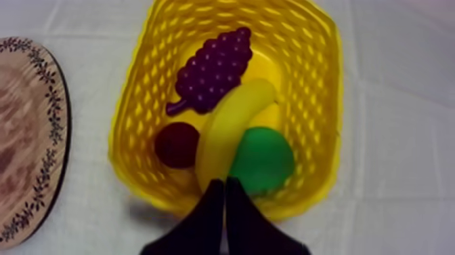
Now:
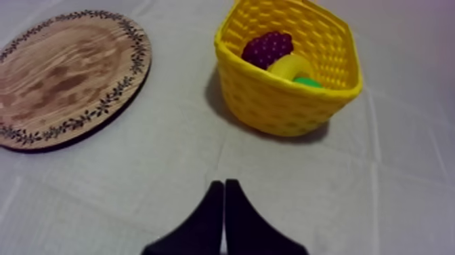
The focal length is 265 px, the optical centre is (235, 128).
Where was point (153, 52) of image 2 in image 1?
[70, 96]
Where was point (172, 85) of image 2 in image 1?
[99, 146]
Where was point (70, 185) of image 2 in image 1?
out of view
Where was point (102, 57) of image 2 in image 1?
[22, 116]
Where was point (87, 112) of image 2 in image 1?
[26, 204]
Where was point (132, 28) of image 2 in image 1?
[43, 61]
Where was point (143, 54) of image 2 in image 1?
[59, 108]
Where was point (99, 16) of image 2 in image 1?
[9, 48]
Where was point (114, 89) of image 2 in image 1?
[41, 170]
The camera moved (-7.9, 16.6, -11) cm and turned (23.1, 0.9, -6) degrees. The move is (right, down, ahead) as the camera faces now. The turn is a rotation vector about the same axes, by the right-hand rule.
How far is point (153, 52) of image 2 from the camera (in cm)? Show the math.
Same point in image 1: (70, 96)
Lens distortion: too large to triangulate
Depth by eye ~ 38.3 cm
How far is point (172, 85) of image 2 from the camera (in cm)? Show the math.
Same point in image 1: (99, 146)
Lens distortion: too large to triangulate
Depth by eye ~ 35.1 cm
